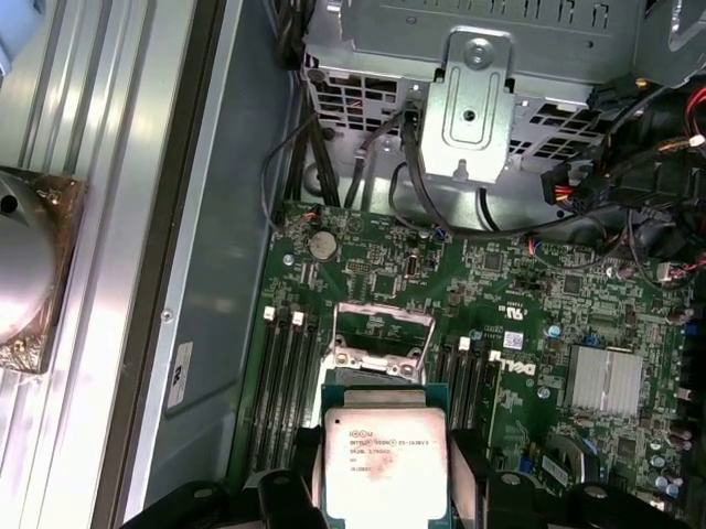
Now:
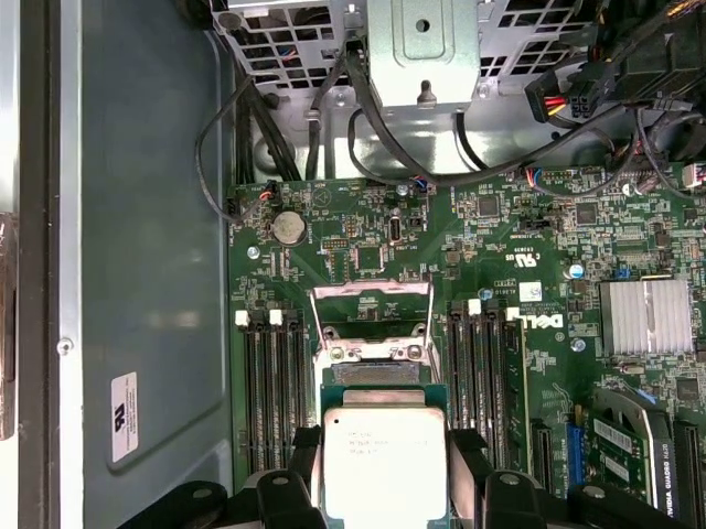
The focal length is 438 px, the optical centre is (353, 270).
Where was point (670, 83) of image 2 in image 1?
[654, 199]
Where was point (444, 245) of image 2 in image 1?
[449, 286]
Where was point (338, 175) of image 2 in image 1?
[371, 209]
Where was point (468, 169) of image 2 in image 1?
[482, 227]
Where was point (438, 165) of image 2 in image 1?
[457, 218]
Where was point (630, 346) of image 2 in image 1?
[586, 402]
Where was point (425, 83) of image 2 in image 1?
[462, 161]
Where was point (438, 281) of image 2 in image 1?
[438, 316]
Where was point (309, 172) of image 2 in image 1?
[348, 201]
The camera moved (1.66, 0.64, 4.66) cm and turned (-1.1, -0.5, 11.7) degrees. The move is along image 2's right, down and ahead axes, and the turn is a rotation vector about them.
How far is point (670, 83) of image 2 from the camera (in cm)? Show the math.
Same point in image 1: (654, 199)
Lens distortion: small
With the camera's turn undone = (654, 199) rotated by (1.1, 0.5, -11.7) degrees = (639, 129)
Shift in y = 129 - 83 = 46 px
Pixels from centre = 129 - 270 = -141 px
Depth = (focal length · move down - pixels from centre · move ahead) / shift = (438 · 0.64 - (-141) · 4.66) / 46 = (280.32 - (-657.06)) / 46 = 937.38 / 46 = 20.4 cm
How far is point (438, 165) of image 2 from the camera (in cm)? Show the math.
Same point in image 1: (457, 218)
Lens distortion: small
With the camera's turn undone = (457, 218) rotated by (1.1, 0.5, -11.7) degrees = (448, 189)
Shift in y = 189 - 165 = 24 px
Pixels from centre = 189 - 270 = -81 px
Depth = (focal length · move down - pixels from centre · move ahead) / shift = (438 · 0.64 - (-81) · 4.66) / 24 = (280.32 - (-377.46)) / 24 = 657.78 / 24 = 27.4 cm
